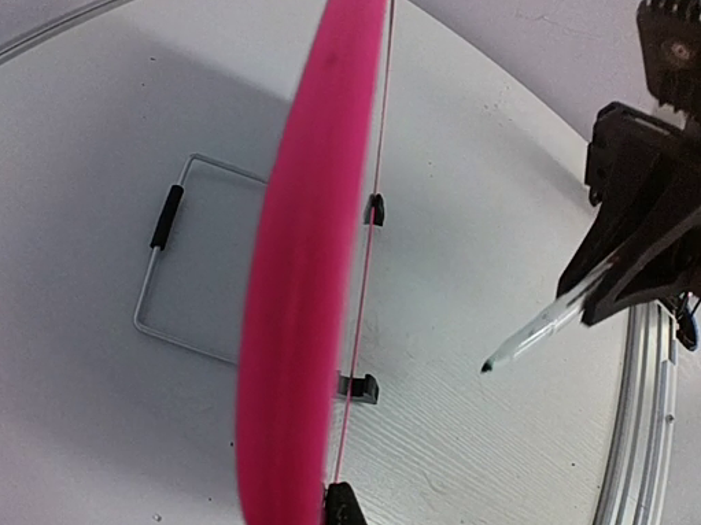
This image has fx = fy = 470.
Question for the scene: gripper goes 3 cm ahead in its facing direction — is the pen @ [567, 307] still beyond it? True or false?
=> True
how much do we translate the arm in the plane perpendicular to the gripper's axis to target the pen @ [567, 307]
(Unit: cm)
=> Right: 9.6 cm, then up: 0.2 cm
